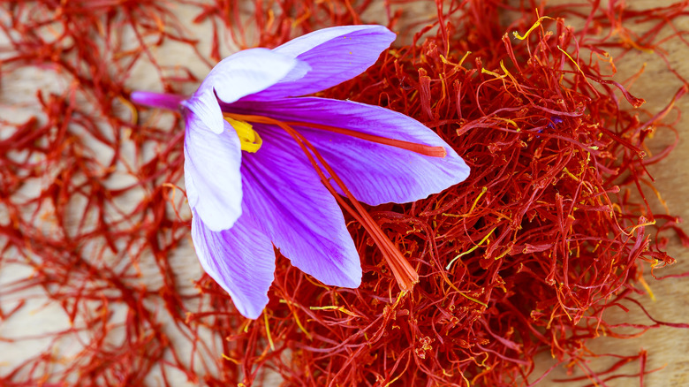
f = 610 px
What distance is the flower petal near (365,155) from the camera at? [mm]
About 78 mm
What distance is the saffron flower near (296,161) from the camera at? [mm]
About 81 mm
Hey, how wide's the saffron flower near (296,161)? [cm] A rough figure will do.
About 4 cm
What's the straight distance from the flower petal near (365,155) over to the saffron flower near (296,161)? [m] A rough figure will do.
About 0.01 m
